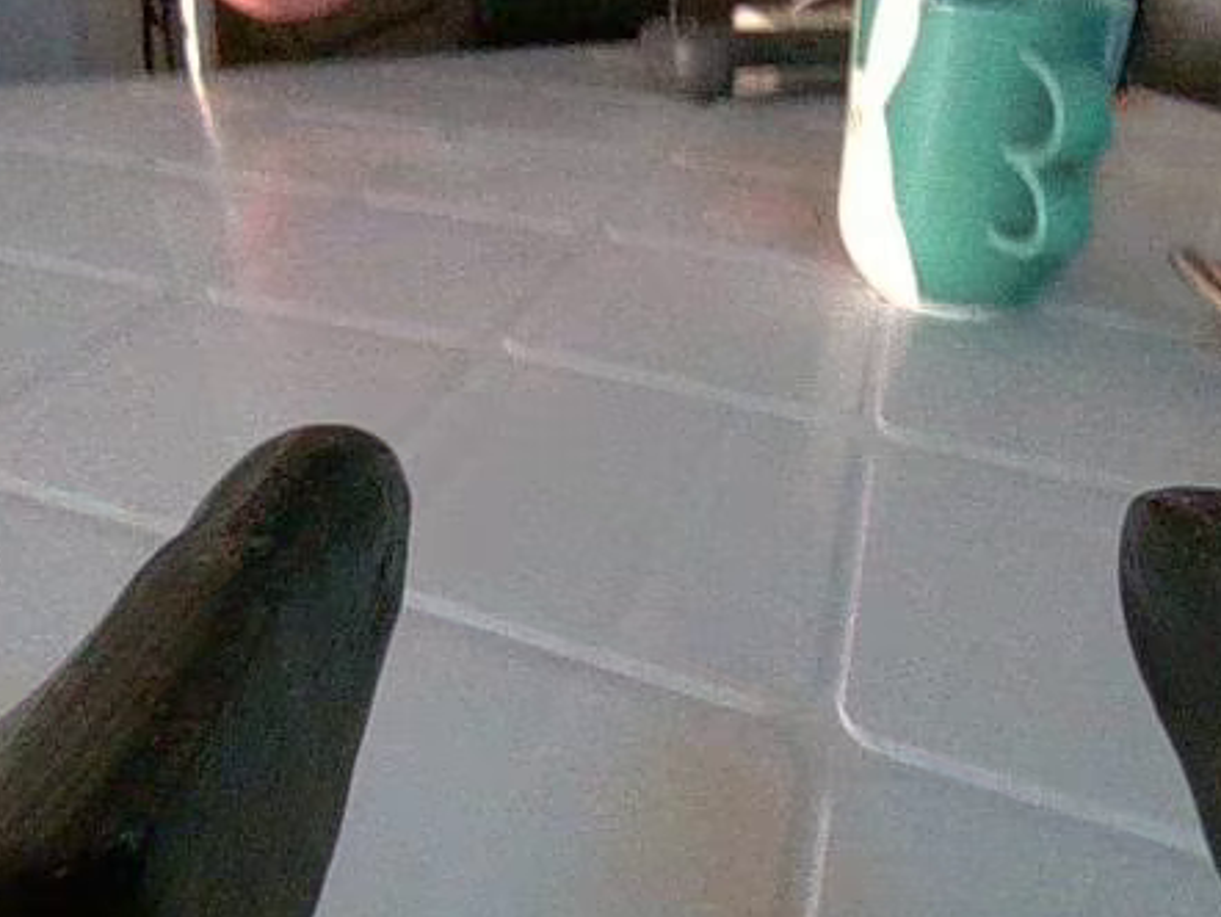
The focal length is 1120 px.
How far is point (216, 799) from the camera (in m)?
0.063
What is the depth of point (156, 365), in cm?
29.5
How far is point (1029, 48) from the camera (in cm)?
29.8
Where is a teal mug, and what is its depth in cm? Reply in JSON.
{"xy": [982, 70], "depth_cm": 30.3}
